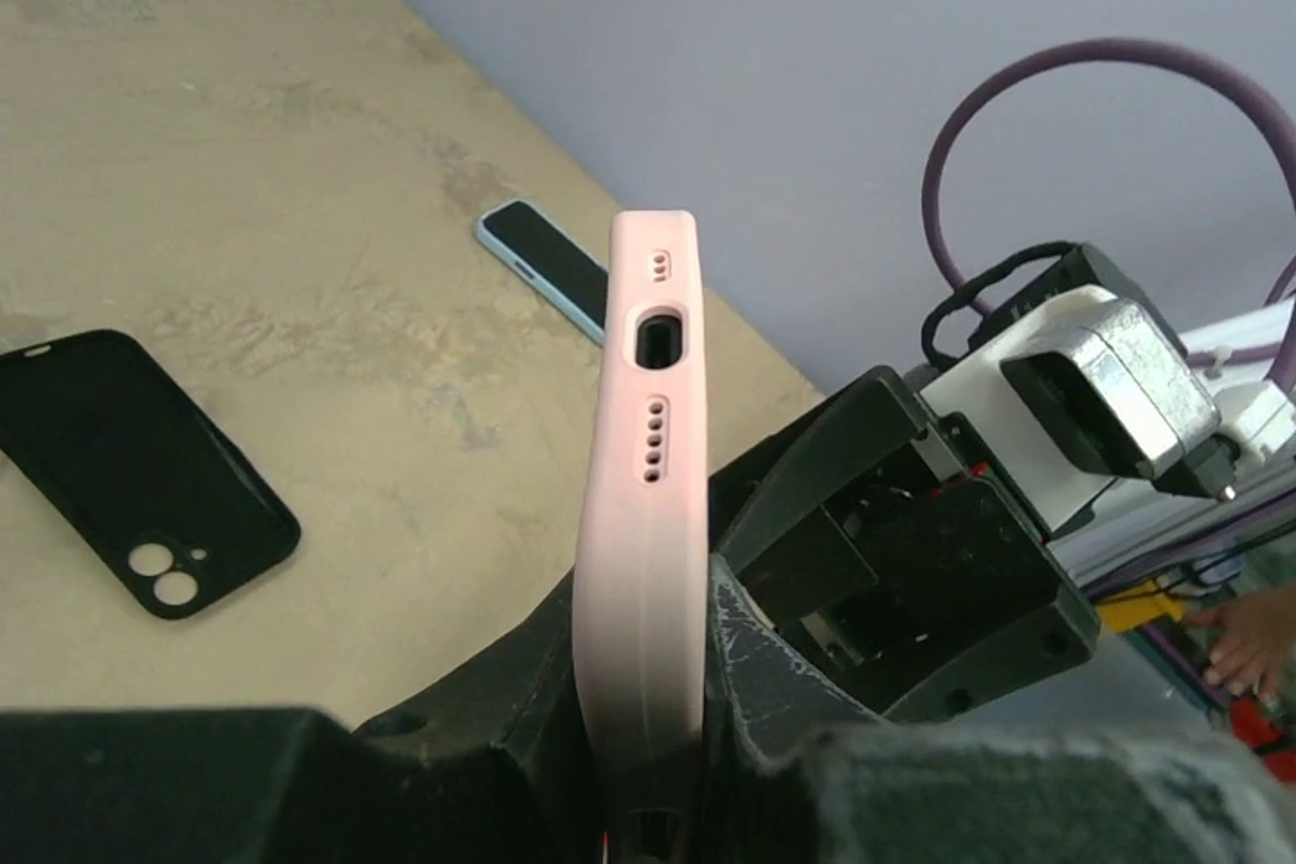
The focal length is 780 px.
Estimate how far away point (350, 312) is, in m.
0.499
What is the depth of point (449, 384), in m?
0.515
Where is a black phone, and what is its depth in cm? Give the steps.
Pixel: (76, 404)
Endpoints: (27, 347), (241, 583)
Span in the image = √((241 - 27)² + (583 - 347)²) = 319 px
Actual span ≈ 15.2 cm
Depth = focal length × actual span / span in the image = 780 × 15.2 / 319 = 37.2 cm
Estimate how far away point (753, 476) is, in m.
0.251
